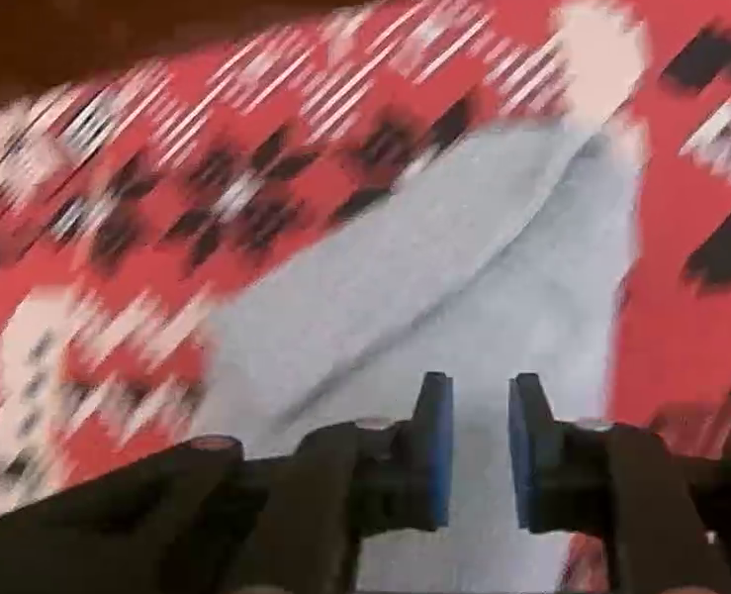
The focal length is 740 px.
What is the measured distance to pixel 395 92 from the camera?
0.289 metres

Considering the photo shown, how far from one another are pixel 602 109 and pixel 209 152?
6.82 inches

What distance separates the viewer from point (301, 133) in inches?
11.96

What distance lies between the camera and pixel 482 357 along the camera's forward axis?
195mm

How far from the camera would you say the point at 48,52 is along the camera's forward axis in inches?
54.60

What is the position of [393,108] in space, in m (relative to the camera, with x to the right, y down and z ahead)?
(0.010, -0.075, 0.288)

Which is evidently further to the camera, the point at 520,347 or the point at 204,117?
the point at 204,117

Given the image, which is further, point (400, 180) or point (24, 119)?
point (24, 119)

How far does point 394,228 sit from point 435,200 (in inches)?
0.60

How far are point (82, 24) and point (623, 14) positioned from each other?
138.4 centimetres

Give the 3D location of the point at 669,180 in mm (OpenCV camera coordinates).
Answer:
(101, -38, 229)

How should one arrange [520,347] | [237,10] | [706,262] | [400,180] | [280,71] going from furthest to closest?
1. [237,10]
2. [280,71]
3. [400,180]
4. [706,262]
5. [520,347]

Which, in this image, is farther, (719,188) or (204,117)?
(204,117)

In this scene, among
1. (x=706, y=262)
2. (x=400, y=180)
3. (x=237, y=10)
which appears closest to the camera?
(x=706, y=262)

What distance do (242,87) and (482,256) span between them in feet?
0.572

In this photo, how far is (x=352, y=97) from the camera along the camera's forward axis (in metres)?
0.298

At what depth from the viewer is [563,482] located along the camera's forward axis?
0.088m

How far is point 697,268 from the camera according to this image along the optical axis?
21.6 cm

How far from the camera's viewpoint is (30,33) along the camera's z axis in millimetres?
1459

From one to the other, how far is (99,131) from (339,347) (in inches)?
8.75

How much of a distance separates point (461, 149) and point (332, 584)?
18.1cm

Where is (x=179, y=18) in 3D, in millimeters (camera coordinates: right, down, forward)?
(-347, -486, 1223)

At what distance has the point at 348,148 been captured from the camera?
29.0 cm
